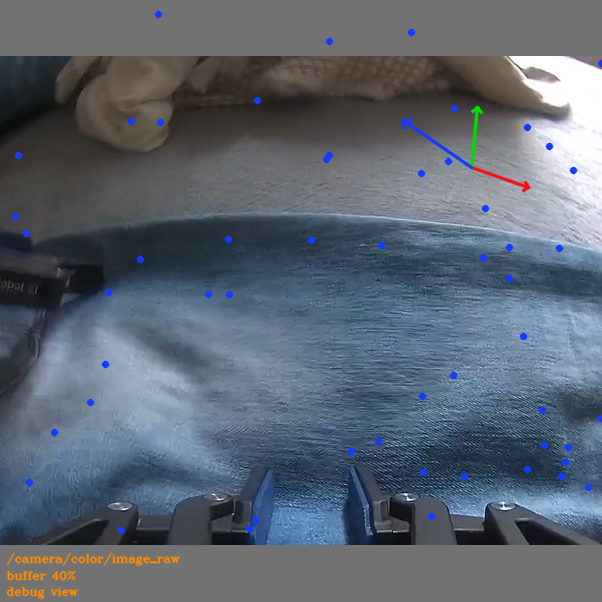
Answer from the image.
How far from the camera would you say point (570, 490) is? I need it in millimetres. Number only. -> 156
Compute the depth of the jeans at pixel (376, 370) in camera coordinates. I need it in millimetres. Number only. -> 207
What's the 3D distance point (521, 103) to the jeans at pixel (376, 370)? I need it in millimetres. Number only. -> 408
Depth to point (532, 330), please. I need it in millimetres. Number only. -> 217
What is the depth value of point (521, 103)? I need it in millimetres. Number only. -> 430
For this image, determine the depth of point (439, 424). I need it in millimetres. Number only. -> 183
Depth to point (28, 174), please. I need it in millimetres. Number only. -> 420
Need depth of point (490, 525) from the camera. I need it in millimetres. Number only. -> 78
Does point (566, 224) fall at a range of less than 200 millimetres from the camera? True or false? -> False
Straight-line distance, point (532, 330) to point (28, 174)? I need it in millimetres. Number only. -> 503
